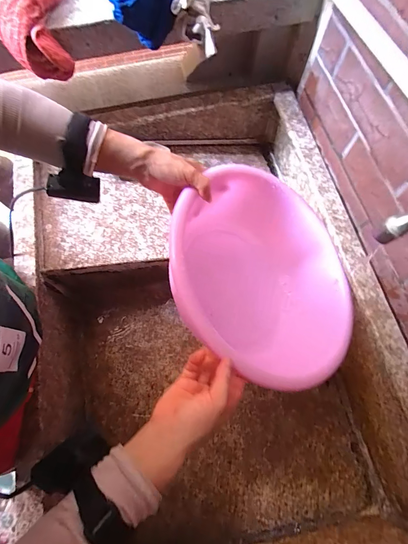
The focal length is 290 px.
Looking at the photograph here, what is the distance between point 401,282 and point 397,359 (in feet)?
0.38

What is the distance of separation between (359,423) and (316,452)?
10.4 cm

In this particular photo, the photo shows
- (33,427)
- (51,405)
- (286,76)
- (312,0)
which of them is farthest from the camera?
(286,76)

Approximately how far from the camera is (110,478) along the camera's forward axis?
0.24 m

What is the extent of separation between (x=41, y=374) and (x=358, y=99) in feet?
2.16

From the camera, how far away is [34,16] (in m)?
0.43

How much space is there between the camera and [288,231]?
0.55m

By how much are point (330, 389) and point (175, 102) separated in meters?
0.70

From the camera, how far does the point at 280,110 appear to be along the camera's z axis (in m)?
0.64

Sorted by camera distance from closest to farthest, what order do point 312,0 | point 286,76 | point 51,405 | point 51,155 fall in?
point 51,155
point 51,405
point 312,0
point 286,76

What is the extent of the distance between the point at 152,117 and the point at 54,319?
0.46 metres

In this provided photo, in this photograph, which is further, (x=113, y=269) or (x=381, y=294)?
(x=113, y=269)

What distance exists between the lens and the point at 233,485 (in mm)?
574

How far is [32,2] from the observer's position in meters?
0.42

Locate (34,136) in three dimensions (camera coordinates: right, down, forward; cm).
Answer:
(-20.1, -16.0, 32.7)

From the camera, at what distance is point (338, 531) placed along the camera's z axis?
1.797ft

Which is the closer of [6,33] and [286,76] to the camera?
[6,33]

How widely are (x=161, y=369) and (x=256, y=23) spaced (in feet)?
2.27

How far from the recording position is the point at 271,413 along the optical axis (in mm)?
619

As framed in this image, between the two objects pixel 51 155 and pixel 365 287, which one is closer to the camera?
pixel 51 155

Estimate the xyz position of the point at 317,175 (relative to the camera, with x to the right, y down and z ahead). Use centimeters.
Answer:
(20.9, -18.2, 57.6)

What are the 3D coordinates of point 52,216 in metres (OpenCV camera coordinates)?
(-0.304, -0.110, 0.558)

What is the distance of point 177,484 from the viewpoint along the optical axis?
56.1cm
